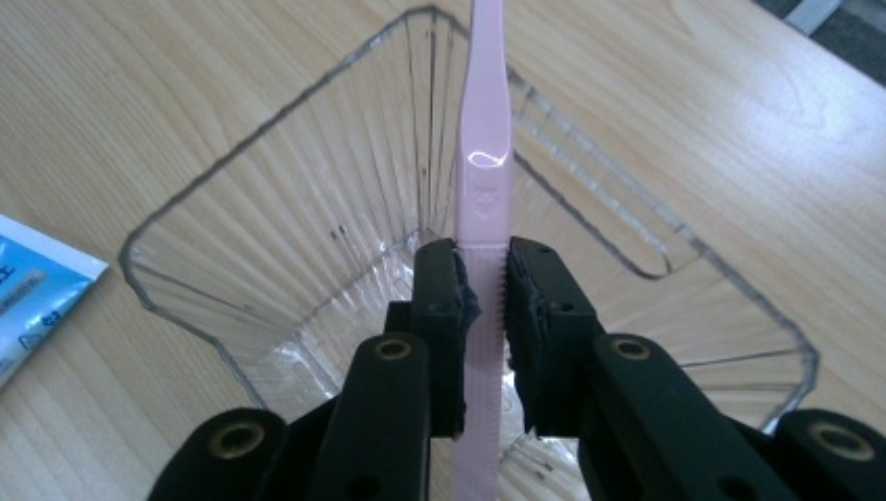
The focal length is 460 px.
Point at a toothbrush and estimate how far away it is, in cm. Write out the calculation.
Pixel: (483, 165)
Edges: (457, 249), (505, 251)
Apparent size = sqrt((505 - 457)^2 + (251 - 249)^2) = 48 px
True size: about 1.0 cm
Distance from the camera = focal length * true size / apparent size = 460 * 1.0 / 48 = 9.6 cm
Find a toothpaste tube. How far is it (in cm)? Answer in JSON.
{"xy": [47, 272], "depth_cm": 18.9}
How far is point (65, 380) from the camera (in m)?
0.185
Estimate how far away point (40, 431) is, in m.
0.179
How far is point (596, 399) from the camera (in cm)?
7.0
